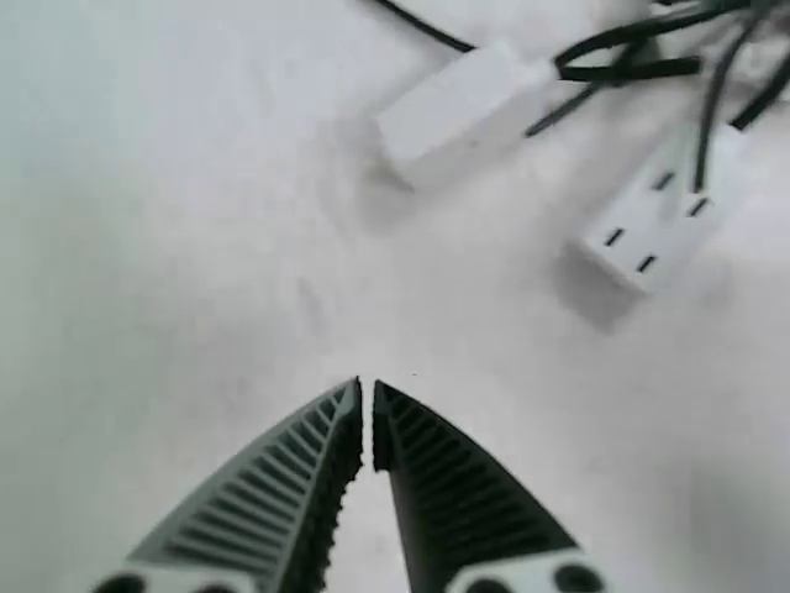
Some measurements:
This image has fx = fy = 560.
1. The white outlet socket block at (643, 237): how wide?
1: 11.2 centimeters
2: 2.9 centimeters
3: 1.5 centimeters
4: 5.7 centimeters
2
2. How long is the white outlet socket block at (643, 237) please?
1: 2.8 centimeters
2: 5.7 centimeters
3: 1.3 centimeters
2
